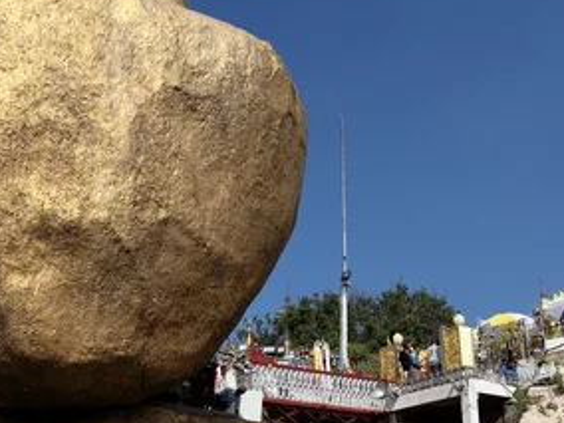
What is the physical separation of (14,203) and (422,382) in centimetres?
1767

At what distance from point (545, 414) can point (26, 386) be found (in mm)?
17397

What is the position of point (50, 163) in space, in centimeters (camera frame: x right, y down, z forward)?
(-149, -31, 542)

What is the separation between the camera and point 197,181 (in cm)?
594

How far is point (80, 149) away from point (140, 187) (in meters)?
0.47

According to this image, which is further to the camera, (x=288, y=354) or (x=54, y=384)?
(x=288, y=354)

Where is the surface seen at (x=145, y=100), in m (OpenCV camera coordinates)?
(-0.93, -0.76, 5.71)

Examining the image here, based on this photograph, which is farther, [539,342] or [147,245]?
[539,342]

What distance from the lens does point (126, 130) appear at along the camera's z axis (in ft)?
18.4

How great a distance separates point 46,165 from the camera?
5414 millimetres

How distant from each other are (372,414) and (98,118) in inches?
696

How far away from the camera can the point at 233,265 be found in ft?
20.7

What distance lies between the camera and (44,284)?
5.43 meters

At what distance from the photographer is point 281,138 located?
6.55 m

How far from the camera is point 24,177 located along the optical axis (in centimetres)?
536

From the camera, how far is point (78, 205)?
5.43m

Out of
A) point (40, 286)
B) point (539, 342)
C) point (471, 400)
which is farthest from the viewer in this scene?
point (539, 342)

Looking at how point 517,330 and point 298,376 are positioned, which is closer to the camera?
point 298,376

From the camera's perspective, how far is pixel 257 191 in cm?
637

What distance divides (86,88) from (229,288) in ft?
6.07

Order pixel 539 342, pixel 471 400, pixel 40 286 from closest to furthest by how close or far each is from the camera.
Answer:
pixel 40 286
pixel 471 400
pixel 539 342

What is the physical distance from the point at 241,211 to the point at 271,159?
495 millimetres

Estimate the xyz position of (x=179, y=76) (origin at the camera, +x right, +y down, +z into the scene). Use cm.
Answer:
(-72, -95, 588)
